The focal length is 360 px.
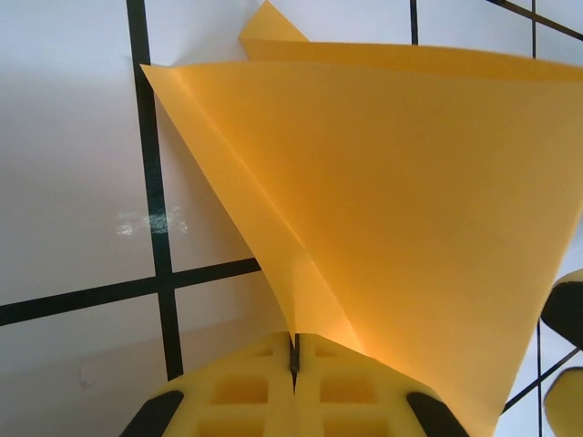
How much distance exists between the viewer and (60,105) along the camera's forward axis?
2.89 inches

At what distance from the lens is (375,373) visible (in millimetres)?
70

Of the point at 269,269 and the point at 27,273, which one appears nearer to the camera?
the point at 27,273

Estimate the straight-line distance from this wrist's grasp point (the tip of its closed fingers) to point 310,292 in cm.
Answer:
2.0

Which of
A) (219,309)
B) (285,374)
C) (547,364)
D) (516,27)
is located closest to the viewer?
(285,374)

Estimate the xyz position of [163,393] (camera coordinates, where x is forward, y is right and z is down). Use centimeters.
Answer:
(6.4, -2.2, 3.1)

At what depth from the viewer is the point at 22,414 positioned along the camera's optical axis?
0.235ft

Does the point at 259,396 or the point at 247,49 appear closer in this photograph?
the point at 259,396

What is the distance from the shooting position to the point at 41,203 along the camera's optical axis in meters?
0.072

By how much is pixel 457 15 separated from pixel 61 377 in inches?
7.22

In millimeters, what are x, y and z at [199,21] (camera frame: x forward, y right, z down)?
(89, -23, -50)

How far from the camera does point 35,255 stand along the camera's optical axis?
72 mm

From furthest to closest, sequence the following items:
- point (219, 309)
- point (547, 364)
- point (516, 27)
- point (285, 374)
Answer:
point (547, 364) > point (516, 27) > point (219, 309) > point (285, 374)

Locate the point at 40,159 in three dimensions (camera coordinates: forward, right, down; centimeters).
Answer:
(7.2, -5.0, -1.2)

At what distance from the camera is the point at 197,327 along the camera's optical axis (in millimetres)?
91

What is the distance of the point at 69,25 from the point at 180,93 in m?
0.025

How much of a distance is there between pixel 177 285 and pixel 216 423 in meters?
0.038

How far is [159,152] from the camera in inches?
3.34

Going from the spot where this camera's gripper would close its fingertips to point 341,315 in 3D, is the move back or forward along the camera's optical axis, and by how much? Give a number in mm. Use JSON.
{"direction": "forward", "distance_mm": 21}

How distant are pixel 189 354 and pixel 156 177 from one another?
1.76 inches

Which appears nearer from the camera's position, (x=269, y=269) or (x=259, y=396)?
(x=259, y=396)

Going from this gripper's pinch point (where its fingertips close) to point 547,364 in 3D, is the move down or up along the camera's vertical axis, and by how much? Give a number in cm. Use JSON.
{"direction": "down", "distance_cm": 5.0}

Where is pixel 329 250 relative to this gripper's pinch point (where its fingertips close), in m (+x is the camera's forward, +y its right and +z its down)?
(0.009, 0.010, -0.026)

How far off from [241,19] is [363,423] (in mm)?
97

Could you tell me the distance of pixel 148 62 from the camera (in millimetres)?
83

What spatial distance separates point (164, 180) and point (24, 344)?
1.73 inches

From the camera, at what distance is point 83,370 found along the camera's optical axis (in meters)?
0.077
